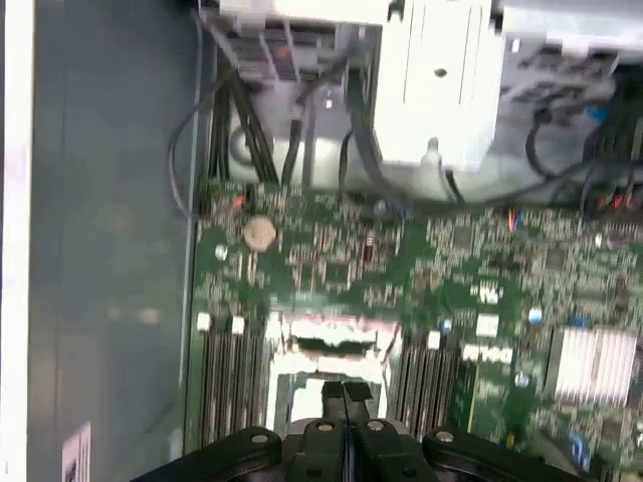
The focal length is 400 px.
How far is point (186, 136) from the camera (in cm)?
22.4
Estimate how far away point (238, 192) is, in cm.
24.5
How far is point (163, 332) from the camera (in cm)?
21.9
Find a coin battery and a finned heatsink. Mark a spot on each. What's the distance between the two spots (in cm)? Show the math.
Coin battery: pixel (260, 233), depth: about 24.2 cm
Finned heatsink: pixel (593, 367), depth: about 24.4 cm
Difference across the image: about 22.1 cm
Depth difference = 24.4 - 24.2 = 0.2 cm
Distance = sqrt(difference across the image^2 + depth difference^2) = sqrt(22.1^2 + 0.2^2) = 22.1 cm
